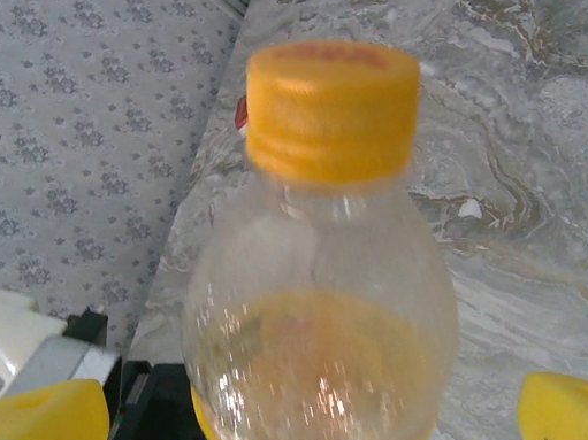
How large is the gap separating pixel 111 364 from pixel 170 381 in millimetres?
52

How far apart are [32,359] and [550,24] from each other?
450mm

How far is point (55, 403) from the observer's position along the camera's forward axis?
0.259ft

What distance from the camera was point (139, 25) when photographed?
0.769m

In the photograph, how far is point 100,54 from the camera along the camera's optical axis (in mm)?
729

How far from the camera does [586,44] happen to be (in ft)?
1.181

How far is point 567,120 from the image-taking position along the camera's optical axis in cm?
35.1

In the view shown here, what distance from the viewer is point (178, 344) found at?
63.4cm

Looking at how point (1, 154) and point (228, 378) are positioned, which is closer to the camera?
point (228, 378)

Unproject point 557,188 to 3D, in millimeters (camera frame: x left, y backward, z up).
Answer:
(-203, -339, 24)

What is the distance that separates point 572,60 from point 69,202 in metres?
0.687

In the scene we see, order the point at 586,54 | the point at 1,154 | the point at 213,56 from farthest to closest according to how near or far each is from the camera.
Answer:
1. the point at 213,56
2. the point at 1,154
3. the point at 586,54

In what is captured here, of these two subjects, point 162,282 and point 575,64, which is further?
point 162,282

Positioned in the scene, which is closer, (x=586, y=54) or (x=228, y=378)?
(x=228, y=378)

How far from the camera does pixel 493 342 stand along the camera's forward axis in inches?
13.20

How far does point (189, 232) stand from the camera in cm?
71.6

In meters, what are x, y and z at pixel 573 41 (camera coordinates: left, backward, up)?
(-0.234, -0.369, 0.150)

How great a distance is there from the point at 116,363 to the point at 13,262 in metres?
0.627

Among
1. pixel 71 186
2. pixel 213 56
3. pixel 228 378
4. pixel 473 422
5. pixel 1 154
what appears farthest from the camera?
pixel 213 56

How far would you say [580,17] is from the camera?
14.62 inches

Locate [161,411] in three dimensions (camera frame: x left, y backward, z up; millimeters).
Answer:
(56, -189, -81)

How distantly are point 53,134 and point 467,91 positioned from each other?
0.593m

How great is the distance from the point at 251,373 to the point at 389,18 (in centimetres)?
54.0
